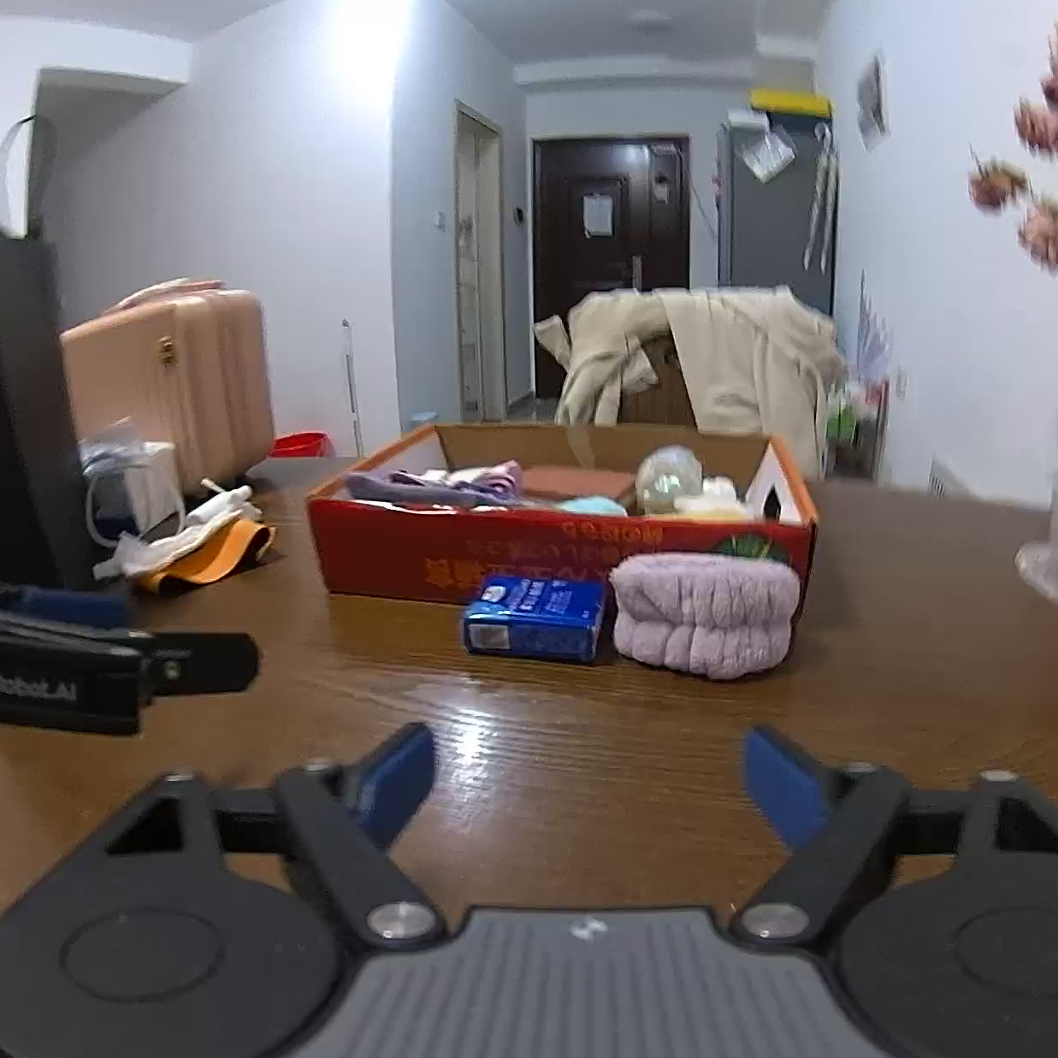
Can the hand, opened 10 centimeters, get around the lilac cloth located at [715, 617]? Yes
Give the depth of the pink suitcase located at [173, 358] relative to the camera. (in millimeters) 537 millimeters
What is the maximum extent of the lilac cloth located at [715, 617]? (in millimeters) 94 millimeters
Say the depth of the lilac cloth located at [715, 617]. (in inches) 12.6 inches
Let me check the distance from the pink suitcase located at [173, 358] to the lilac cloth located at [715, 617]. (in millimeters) 608 millimeters
